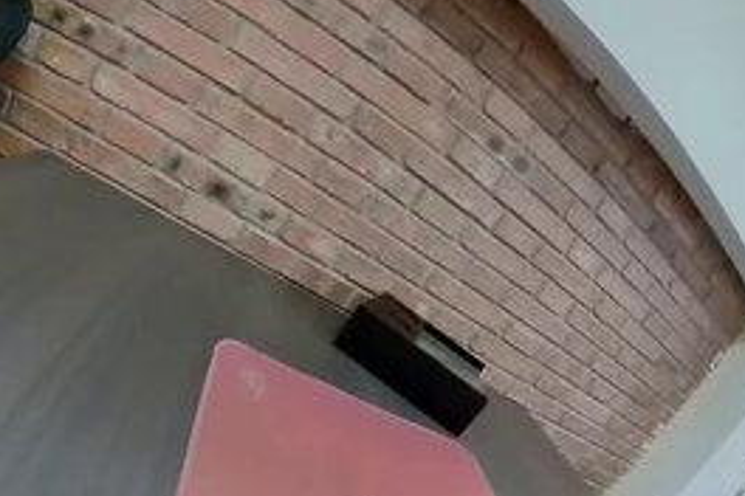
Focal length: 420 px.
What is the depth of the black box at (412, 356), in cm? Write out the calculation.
Actual size ≈ 24.1 cm
Opposite edges: (353, 312), (479, 407)
Size in pixels = sqrt((479 - 353)^2 + (407 - 312)^2) = 158 px
Depth = focal length * actual size / size in pixels = 420 * 24.1 / 158 = 64.1 cm
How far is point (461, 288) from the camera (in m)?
0.871
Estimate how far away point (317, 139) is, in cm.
70.5
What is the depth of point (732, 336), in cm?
113.3
